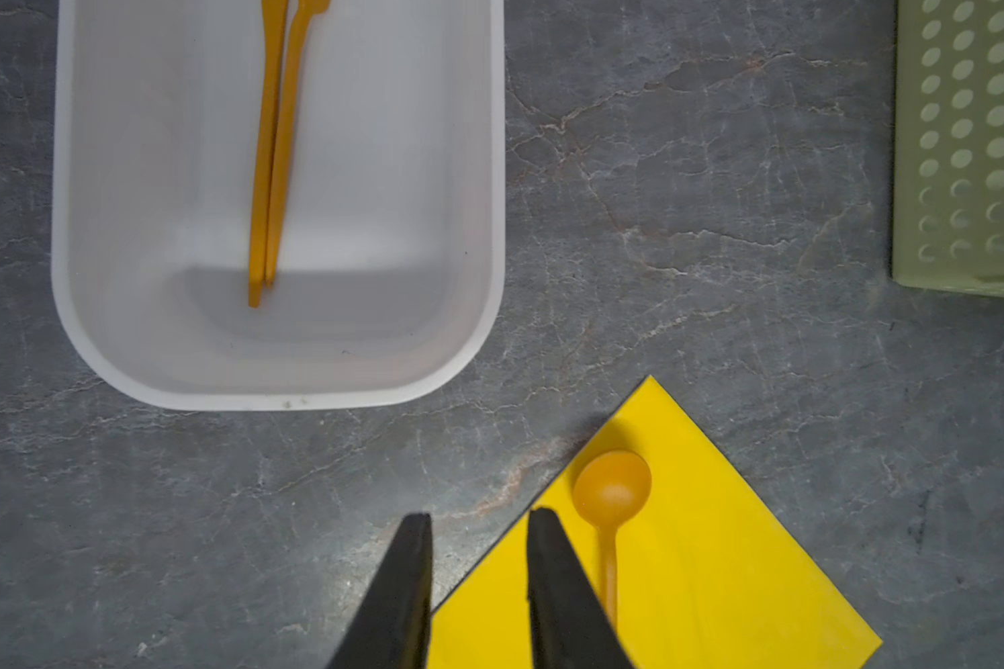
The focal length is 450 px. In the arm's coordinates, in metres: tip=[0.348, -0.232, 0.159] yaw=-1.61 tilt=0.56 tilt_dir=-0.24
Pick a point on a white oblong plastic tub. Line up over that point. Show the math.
White oblong plastic tub: pixel (111, 165)
Where the gripper would land: (431, 411)
Error right in the picture ≈ -0.131 m
Error up in the picture ≈ 0.102 m
Picture right, in the arm's axes = (cos(yaw), sin(yaw)) = (cos(-1.61), sin(-1.61)) = (-0.039, -0.999)
Picture up, in the arm's axes = (-sin(yaw), cos(yaw)) = (0.999, -0.039)
Move = error right × picture right + error up × picture up = -0.131 × (-0.039, -0.999) + 0.102 × (0.999, -0.039) = (0.107, 0.127) m
New position = tip + move = (0.348, -0.232) + (0.107, 0.127) = (0.455, -0.105) m
Length of the move = √(0.107² + 0.127²) = 0.166 m
Lined up before moving (within 0.02 m)? 0.166 ≥ 0.02, so no
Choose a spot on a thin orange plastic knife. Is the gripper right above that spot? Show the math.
Thin orange plastic knife: pixel (268, 95)
Where the gripper would land: (431, 411)
Error right in the picture ≈ -0.083 m
Error up in the picture ≈ 0.151 m
Picture right, in the arm's axes = (cos(yaw), sin(yaw)) = (cos(-1.61), sin(-1.61)) = (-0.039, -0.999)
Picture up, in the arm's axes = (-sin(yaw), cos(yaw)) = (0.999, -0.039)
Move = error right × picture right + error up × picture up = -0.083 × (-0.039, -0.999) + 0.151 × (0.999, -0.039) = (0.154, 0.077) m
New position = tip + move = (0.348, -0.232) + (0.154, 0.077) = (0.502, -0.155) m
Length of the move = √(0.154² + 0.077²) = 0.172 m
Lined up (within 0.02 m)? 0.172 ≥ 0.02, so no
